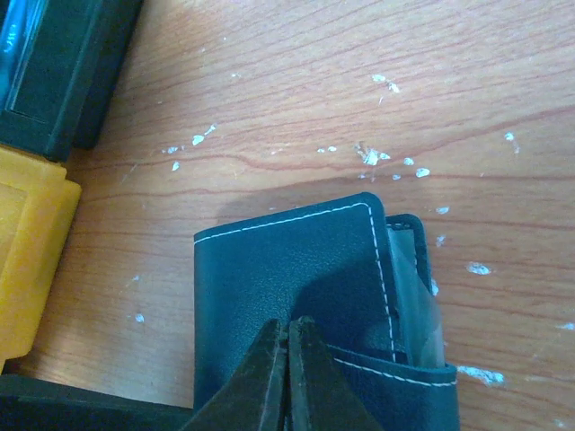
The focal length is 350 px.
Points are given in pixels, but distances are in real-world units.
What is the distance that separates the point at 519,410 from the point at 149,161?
0.170m

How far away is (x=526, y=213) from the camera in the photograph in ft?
0.297

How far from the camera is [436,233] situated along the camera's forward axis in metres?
0.101

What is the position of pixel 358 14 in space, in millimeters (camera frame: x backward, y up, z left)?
(-125, 71, -26)

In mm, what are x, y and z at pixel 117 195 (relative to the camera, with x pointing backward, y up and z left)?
(-182, 10, 89)

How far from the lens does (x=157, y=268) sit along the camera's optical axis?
0.520 ft

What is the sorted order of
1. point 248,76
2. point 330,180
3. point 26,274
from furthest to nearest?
1. point 26,274
2. point 248,76
3. point 330,180

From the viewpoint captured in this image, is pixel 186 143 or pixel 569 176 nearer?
pixel 569 176

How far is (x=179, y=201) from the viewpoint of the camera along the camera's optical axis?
0.517 feet

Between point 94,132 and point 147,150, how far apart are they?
4.5 cm

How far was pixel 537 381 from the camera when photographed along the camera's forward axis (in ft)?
0.277

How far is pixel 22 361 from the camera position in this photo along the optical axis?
0.206 metres

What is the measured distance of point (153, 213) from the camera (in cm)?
16.6

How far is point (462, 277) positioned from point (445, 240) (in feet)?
0.036

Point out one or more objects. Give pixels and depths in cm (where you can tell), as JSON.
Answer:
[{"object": "black bin", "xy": [63, 73], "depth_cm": 16.0}, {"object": "clear pocket", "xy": [415, 287]}]

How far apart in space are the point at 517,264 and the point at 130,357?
6.19 inches

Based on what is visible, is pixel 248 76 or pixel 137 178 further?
pixel 137 178

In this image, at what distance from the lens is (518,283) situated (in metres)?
0.089
